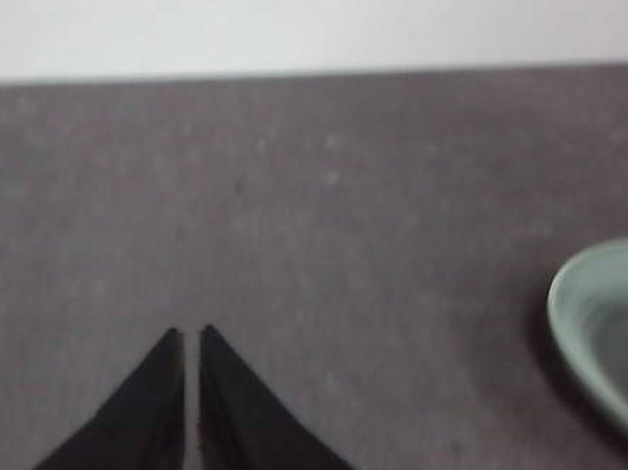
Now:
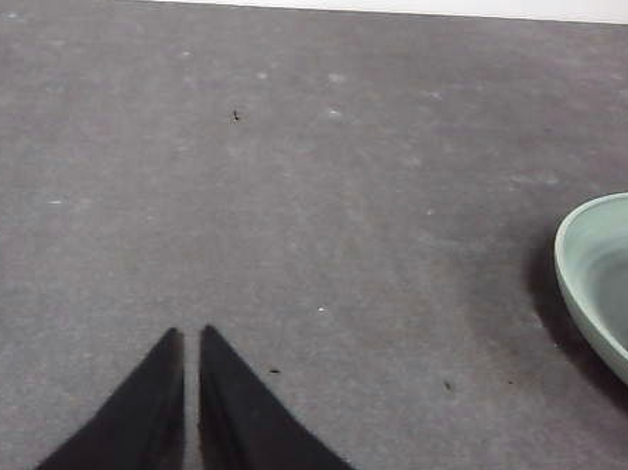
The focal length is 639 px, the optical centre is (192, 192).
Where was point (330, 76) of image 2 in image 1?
[328, 141]
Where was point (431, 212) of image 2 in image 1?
[430, 272]
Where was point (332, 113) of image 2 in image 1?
[330, 178]
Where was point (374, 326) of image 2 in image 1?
[381, 392]
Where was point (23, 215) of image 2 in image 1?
[42, 303]
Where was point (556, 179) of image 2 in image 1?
[551, 230]
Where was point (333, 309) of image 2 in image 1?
[342, 377]
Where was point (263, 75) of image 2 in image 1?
[262, 145]
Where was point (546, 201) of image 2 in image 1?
[542, 252]
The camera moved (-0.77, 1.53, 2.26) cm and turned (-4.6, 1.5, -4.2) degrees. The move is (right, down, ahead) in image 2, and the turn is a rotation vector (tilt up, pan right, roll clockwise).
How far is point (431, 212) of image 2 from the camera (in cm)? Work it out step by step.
Same point in image 1: (430, 272)
Lens distortion: small
Corrected for the turn = (430, 272) rotated by (4.6, -1.5, 4.2) degrees = (405, 236)
Disparity in x = 405 - 431 = -26 px
Pixels from centre = 405 - 192 = 213 px
Depth = (focal length * move right - pixels from centre * move ahead) / disparity = (639 * (-0.77) - 213 * 2.26) / (-26) = (-492.03 - 481.38) / (-26) = -973.41 / (-26) = 37.4 cm
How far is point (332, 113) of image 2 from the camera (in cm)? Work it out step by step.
Same point in image 1: (330, 178)
Lens distortion: small
Corrected for the turn = (330, 178) rotated by (4.6, -1.5, 4.2) degrees = (316, 136)
Disparity in y = 136 - 113 = 23 px
Pixels from centre = 136 - 192 = -56 px
Depth = (focal length * move down - pixels from centre * move ahead) / disparity = (639 * 1.53 - (-56) * 2.26) / 23 = (977.67 - (-126.56)) / 23 = 1104.23 / 23 = 48.0 cm
